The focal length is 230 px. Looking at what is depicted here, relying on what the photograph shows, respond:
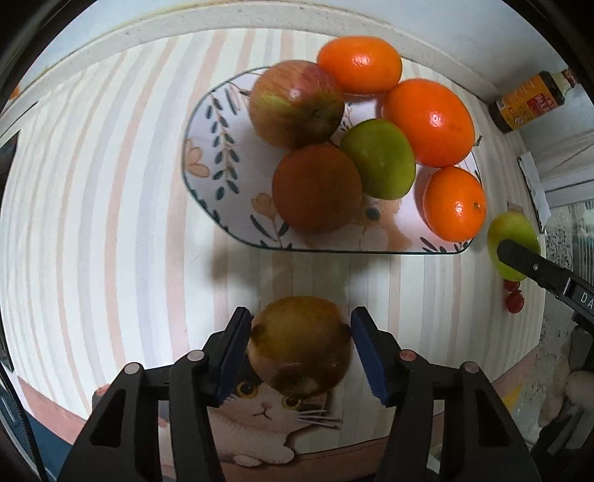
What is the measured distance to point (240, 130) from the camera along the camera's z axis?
0.151 meters

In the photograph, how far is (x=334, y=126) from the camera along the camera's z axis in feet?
0.427

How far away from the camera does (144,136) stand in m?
0.146

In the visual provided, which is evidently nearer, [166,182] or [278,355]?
[278,355]

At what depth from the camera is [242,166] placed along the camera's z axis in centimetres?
15.1

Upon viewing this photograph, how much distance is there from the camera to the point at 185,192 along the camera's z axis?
15.1 centimetres

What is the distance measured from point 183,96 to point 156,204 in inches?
4.20

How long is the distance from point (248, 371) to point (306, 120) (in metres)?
0.175

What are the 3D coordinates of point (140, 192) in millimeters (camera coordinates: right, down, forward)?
(-126, -47, 144)

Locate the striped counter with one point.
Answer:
[92, 185]

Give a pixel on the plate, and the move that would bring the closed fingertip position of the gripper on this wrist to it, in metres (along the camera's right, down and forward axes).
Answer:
(208, 148), offset (-0.063, -0.108, 0.007)

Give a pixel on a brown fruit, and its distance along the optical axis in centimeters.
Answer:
[300,345], 9.5 centimeters

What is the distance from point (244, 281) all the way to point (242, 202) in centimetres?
5.5

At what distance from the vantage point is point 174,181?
5.90 inches

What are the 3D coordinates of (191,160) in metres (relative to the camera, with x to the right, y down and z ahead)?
(-0.070, -0.060, 0.128)

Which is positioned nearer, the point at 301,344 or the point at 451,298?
the point at 301,344

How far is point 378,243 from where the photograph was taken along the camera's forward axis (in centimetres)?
14.9

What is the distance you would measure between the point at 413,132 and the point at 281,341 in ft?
0.521

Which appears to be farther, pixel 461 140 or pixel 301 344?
pixel 461 140

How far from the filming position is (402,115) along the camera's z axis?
129 mm
